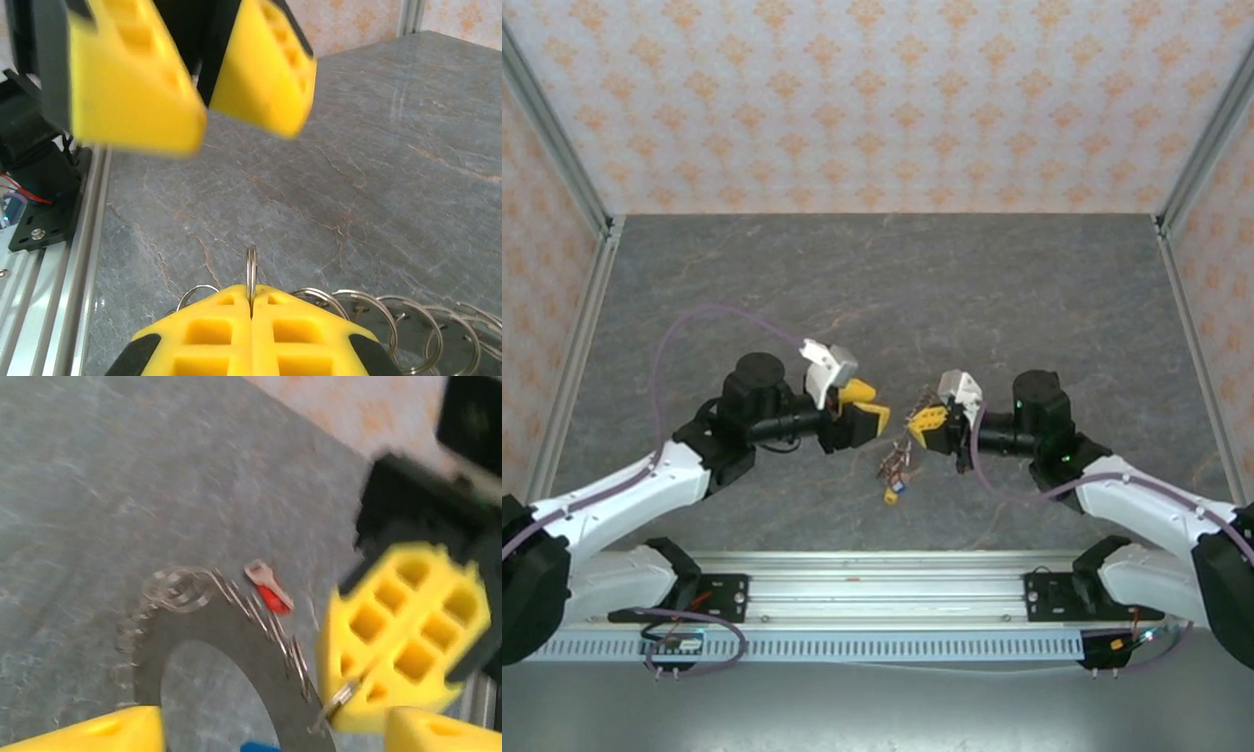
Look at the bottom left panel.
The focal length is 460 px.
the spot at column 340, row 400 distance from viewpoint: 66.7 centimetres
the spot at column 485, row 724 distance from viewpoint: 37.1 centimetres
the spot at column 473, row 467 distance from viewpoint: 14.8 centimetres
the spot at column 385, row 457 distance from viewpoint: 17.3 centimetres
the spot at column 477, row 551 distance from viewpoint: 14.8 centimetres
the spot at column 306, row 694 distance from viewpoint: 14.9 centimetres
